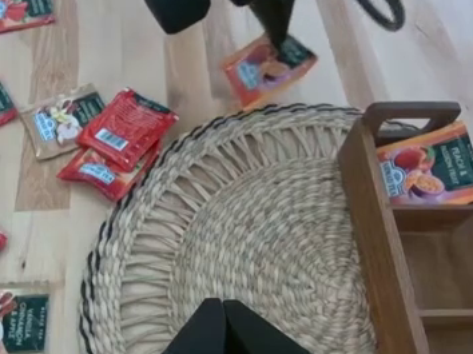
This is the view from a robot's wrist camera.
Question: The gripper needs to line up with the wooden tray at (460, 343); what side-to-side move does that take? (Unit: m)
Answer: Roughly 0.184 meters right for the wooden tray at (460, 343).

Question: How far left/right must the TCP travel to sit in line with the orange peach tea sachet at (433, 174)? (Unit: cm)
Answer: Maybe 17.6 centimeters right.

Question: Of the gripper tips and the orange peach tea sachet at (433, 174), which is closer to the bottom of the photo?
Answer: The gripper tips are closer to the bottom edge than the orange peach tea sachet at (433, 174).

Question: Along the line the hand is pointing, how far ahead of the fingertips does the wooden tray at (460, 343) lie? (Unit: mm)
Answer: 160 millimeters.

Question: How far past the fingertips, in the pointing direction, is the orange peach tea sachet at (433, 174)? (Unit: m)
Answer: 0.222 meters along the approach axis.

